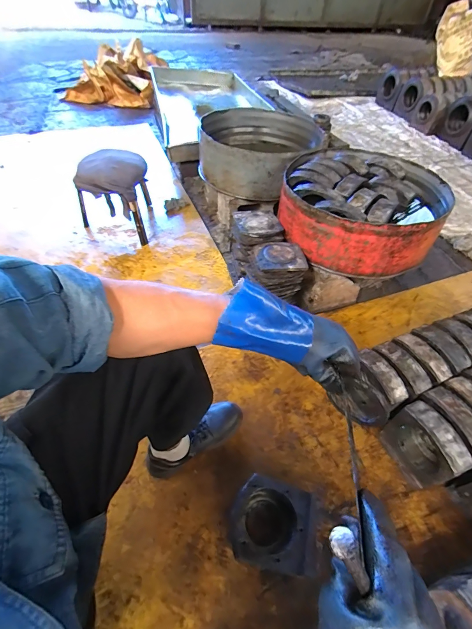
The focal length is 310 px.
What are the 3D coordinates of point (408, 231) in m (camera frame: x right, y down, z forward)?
(0.501, -0.243, 0.890)

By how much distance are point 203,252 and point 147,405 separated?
1.058 meters

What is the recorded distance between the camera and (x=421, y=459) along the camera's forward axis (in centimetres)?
77.4

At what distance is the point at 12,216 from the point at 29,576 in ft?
5.975

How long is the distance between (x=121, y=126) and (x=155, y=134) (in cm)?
23.5

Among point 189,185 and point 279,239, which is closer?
point 279,239

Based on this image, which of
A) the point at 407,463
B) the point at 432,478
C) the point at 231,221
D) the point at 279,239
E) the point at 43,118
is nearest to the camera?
the point at 432,478

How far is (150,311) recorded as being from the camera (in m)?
0.383

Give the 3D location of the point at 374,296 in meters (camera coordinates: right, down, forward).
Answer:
(0.571, -0.073, 1.257)

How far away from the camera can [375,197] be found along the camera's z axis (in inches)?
39.94

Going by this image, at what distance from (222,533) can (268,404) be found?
34.4 cm

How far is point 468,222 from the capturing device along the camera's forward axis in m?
1.666

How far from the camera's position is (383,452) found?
846 millimetres

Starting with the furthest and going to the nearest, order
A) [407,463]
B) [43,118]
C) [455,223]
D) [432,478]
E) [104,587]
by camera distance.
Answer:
[43,118] > [455,223] > [407,463] > [432,478] > [104,587]

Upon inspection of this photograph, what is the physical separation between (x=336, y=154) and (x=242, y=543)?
131.8cm

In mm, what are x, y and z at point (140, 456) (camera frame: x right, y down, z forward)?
(-256, 380, 815)

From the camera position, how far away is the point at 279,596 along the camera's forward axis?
2.144 ft

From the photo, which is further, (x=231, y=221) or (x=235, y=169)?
(x=231, y=221)

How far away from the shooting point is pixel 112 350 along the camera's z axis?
15.15 inches

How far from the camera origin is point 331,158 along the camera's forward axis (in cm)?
122.0

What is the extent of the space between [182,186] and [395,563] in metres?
1.868

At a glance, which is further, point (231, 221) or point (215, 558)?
point (231, 221)

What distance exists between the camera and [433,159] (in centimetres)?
216.9
